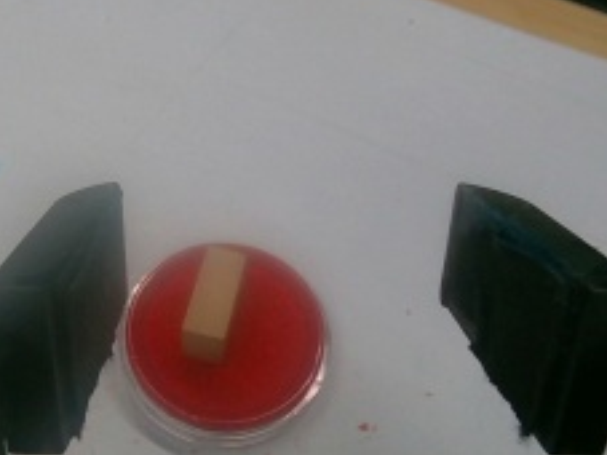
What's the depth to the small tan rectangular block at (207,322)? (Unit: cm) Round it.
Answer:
19 cm from the camera.
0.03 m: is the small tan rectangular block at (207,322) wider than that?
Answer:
nope
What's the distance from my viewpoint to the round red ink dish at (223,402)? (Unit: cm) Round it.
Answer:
Approximately 20 cm.
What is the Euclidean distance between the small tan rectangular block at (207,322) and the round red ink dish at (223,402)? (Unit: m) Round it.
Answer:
Best guess: 0.03 m.
